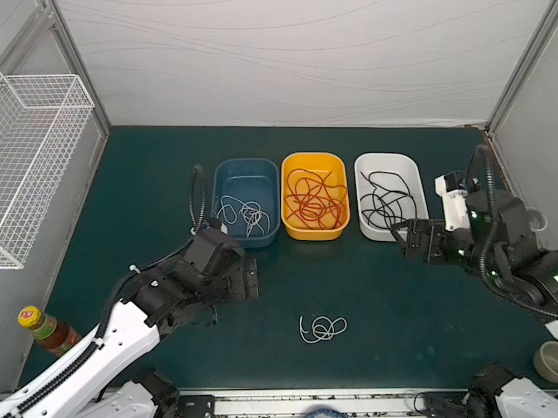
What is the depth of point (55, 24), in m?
0.958
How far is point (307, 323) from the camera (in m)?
0.857
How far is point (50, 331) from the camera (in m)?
0.722
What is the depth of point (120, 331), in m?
0.491
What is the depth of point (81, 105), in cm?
77.8
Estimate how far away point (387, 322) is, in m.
0.866
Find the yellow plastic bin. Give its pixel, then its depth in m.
(316, 187), 1.083 m
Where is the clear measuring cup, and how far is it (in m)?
(533, 214), 0.823 m
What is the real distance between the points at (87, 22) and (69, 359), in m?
0.818
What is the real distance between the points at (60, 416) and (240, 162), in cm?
70.6
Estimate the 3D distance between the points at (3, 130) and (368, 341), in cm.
82.8
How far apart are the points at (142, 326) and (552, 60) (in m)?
1.085
